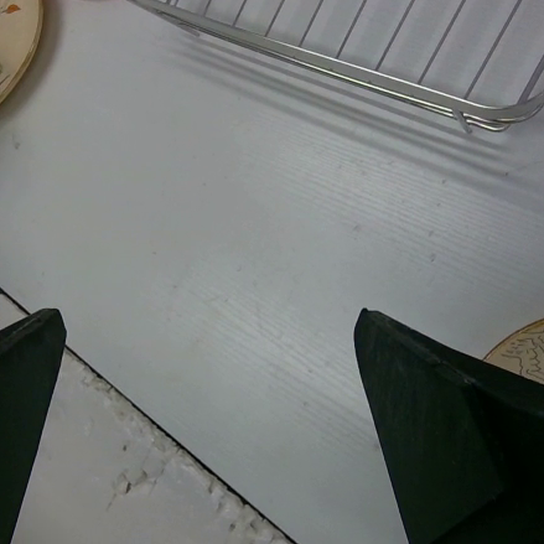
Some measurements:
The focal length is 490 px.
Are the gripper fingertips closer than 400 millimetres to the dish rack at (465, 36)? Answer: Yep.
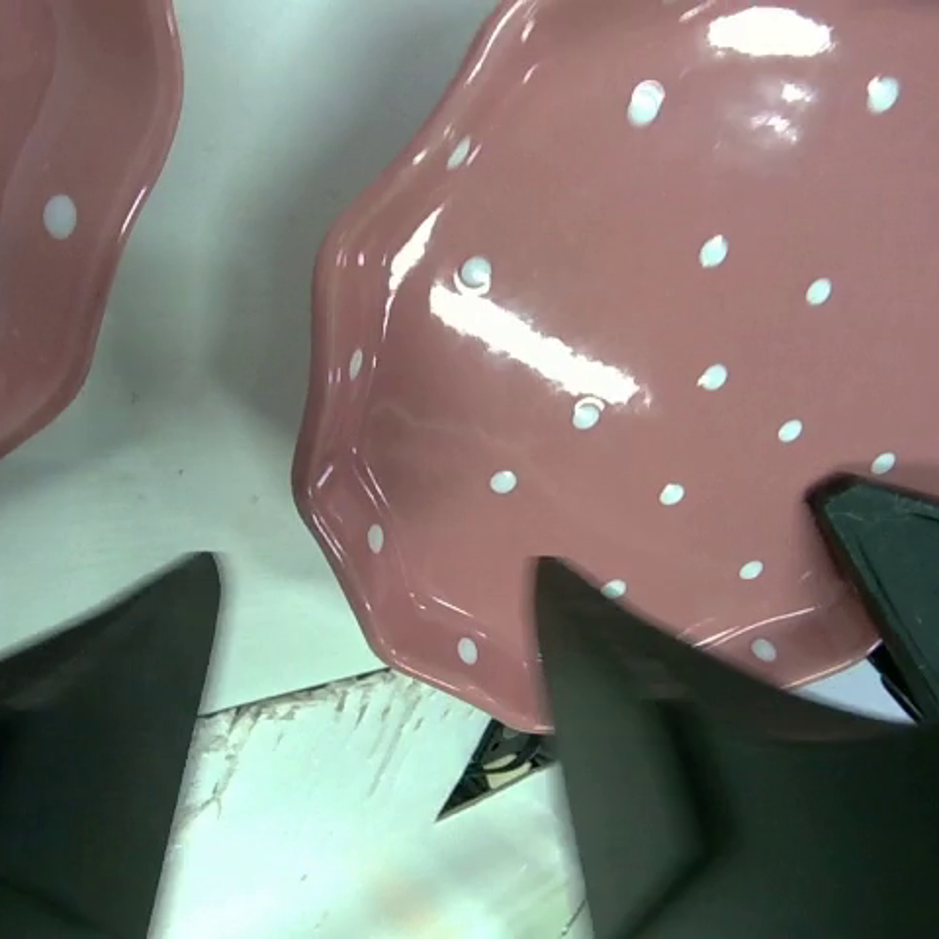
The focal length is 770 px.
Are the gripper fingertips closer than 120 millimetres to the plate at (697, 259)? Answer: Yep.
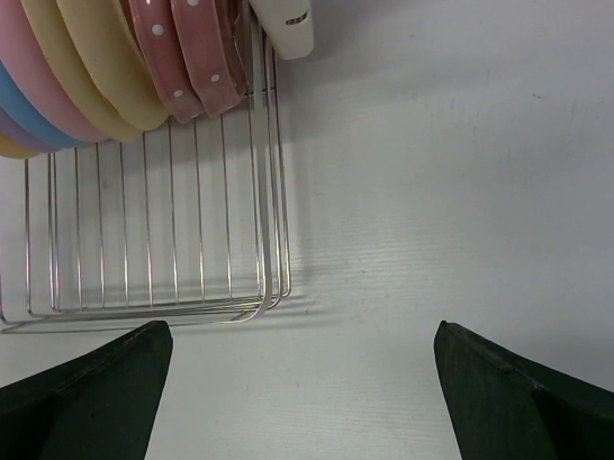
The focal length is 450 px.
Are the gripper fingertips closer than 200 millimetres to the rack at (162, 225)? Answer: Nope.
